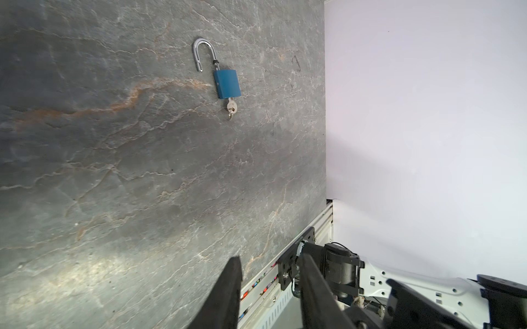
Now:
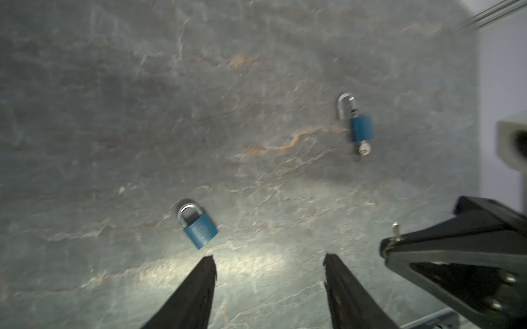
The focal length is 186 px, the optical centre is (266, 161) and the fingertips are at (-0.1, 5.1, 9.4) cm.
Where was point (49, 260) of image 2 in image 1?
out of view
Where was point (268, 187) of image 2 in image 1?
[93, 168]
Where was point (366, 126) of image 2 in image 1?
[232, 82]
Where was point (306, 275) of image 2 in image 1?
[178, 255]
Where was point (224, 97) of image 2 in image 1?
out of view
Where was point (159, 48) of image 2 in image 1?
out of view
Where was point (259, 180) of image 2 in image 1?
[70, 161]
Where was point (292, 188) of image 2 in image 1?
[139, 163]
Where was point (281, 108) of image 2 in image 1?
[94, 47]
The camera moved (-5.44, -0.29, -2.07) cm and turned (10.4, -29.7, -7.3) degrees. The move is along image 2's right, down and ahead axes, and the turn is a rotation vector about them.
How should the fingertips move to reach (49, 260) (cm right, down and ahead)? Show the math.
In image 1: out of view, so can't triangulate
Depth by eye: about 14.5 cm
Right of the camera: about -17.0 cm
Down from the camera: about 7.2 cm
From the fingertips = (right, down, depth) - fingertips = (-17.0, 7.2, 14.5) - (-0.1, 5.1, 9.4) = (-16.9, 2.1, 5.1) cm
Would closing now pinch that exact spot? no
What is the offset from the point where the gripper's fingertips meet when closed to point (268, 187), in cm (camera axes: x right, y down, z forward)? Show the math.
In image 1: (93, 168)
Lens distortion: small
Corrected for the turn = (93, 168) rotated by (-10.4, 29.7, 7.3) degrees = (220, 185)
Shift in x = 220 - 268 = -48 px
Pixels from centre = 220 - 266 = -46 px
Depth = (focal length * move right - pixels from centre * move ahead) / shift = (186 * (-5.44) - (-46) * (-2.07)) / (-48) = (-1011.84 - 95.22) / (-48) = -1107.06 / (-48) = 23.1 cm
Right of the camera: about 0.2 cm
Down from the camera: about 2.9 cm
From the fingertips = (right, down, depth) - fingertips = (0.2, 2.9, 23.1) - (-0.1, 5.1, 9.4) = (0.3, -2.2, 13.7) cm
Would closing now pinch that exact spot? no
